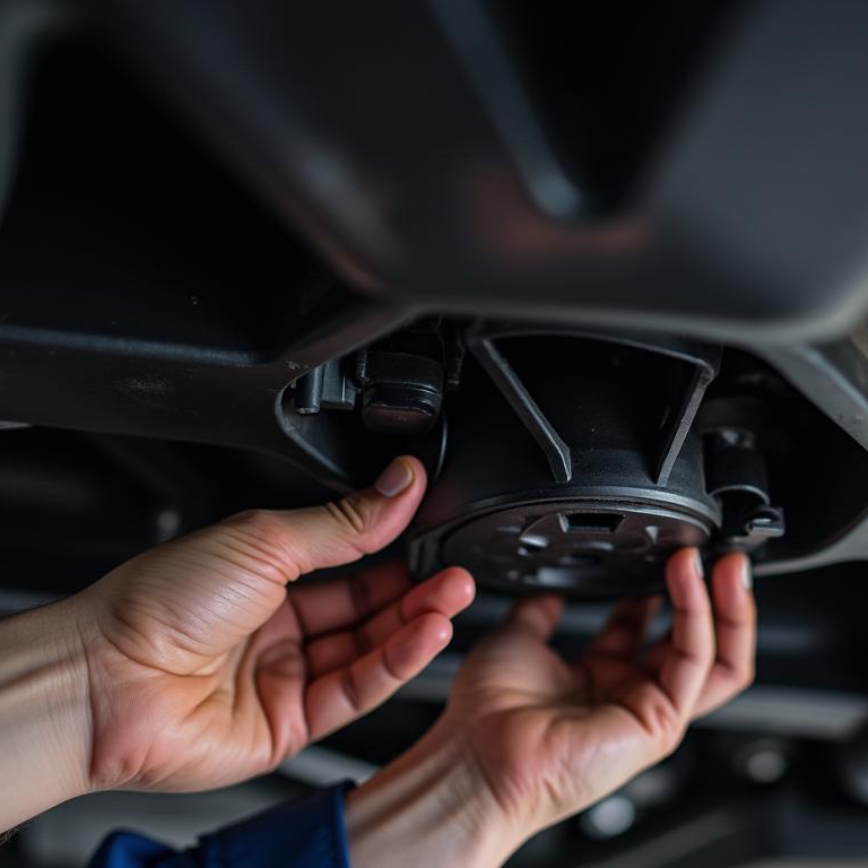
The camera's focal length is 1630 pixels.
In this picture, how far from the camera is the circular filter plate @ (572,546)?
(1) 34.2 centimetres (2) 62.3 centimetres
(2)
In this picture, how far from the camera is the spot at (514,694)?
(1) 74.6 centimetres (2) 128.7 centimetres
(1)
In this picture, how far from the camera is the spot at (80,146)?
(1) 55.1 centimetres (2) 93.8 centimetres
(1)
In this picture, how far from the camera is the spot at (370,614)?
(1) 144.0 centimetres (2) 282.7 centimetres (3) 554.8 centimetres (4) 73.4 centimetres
(4)
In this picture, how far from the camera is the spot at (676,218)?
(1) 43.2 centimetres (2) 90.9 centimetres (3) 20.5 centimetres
(1)
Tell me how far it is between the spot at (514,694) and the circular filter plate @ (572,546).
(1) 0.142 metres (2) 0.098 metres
(1)
